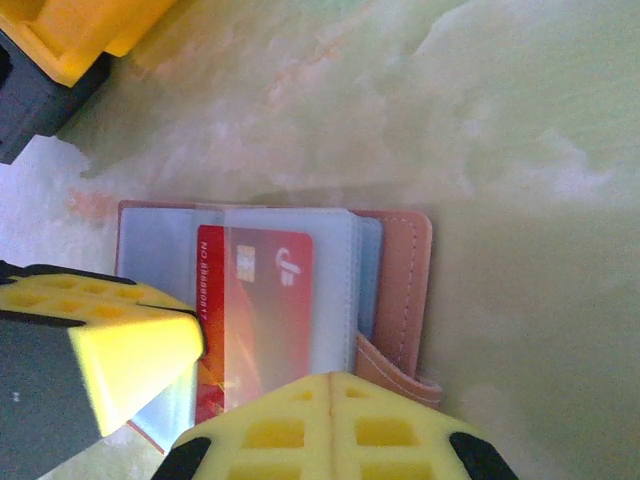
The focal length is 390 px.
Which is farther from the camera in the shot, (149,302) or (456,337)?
(149,302)

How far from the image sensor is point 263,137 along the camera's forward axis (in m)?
0.143

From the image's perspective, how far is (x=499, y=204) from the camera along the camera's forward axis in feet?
0.292

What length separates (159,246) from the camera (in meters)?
0.160

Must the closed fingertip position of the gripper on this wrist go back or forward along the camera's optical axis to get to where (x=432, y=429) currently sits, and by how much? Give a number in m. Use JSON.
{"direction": "back", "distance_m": 0.028}

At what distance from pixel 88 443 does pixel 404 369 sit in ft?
0.312

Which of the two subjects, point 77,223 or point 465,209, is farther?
point 77,223

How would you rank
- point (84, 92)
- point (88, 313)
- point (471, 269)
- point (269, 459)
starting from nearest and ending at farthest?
point (269, 459), point (471, 269), point (88, 313), point (84, 92)

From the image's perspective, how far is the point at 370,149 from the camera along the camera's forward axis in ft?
0.370

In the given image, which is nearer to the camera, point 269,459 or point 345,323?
point 269,459

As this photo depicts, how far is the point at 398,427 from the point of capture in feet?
0.235

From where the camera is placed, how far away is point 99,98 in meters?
0.246

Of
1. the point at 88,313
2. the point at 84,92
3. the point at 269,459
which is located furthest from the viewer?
the point at 84,92

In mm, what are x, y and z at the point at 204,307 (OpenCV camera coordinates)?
(-41, 23, 135)

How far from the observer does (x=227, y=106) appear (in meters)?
0.159

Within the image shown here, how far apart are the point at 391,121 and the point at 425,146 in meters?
0.014

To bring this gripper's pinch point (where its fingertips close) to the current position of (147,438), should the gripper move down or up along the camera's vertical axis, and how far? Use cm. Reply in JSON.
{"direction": "down", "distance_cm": 4.9}

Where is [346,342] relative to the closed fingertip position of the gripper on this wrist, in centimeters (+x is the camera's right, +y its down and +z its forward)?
(0.4, -1.2, 0.1)

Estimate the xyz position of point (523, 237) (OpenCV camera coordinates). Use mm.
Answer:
(44, -1, 85)

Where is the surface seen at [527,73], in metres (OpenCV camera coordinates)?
(0.047, -0.038, 0.088)

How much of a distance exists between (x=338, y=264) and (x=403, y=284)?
18mm

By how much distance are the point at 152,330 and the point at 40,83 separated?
0.563 ft

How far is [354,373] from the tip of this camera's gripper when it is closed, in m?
0.008

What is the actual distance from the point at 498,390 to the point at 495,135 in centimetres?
5.8

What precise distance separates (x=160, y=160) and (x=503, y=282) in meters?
0.164

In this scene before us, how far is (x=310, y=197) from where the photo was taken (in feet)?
0.412

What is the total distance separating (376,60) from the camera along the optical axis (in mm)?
114
